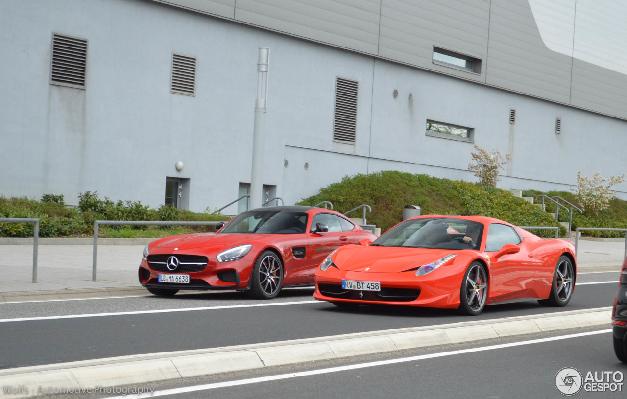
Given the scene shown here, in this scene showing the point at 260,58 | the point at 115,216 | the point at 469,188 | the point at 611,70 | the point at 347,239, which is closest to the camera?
the point at 347,239

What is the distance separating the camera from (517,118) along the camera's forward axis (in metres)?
36.4

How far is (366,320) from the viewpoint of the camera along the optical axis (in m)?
8.62

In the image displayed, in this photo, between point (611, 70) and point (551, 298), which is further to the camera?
point (611, 70)

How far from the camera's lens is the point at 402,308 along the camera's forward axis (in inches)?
396

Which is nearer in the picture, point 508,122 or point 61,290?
point 61,290

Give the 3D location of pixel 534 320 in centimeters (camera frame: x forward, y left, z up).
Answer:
(836, -249, -137)

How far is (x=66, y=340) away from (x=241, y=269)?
12.5 ft

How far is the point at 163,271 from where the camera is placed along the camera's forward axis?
1055 cm

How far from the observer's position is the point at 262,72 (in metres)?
14.5

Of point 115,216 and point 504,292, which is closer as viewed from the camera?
point 504,292

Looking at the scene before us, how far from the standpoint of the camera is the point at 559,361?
667 centimetres

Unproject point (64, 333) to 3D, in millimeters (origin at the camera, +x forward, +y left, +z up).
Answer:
(7246, 2440, -1310)

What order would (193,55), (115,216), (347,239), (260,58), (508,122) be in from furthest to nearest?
(508,122), (193,55), (115,216), (260,58), (347,239)

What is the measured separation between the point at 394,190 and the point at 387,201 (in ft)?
3.04

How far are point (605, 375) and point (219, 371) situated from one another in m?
3.17

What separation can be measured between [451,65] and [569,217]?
8.60 metres

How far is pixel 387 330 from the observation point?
7656 millimetres

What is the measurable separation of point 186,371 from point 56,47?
57.4 ft

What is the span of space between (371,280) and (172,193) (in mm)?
15638

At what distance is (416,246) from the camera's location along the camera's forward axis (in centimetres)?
983

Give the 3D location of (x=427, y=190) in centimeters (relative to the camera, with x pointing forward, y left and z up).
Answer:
(2847, -440, 36)

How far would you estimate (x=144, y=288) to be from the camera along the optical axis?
11555 millimetres
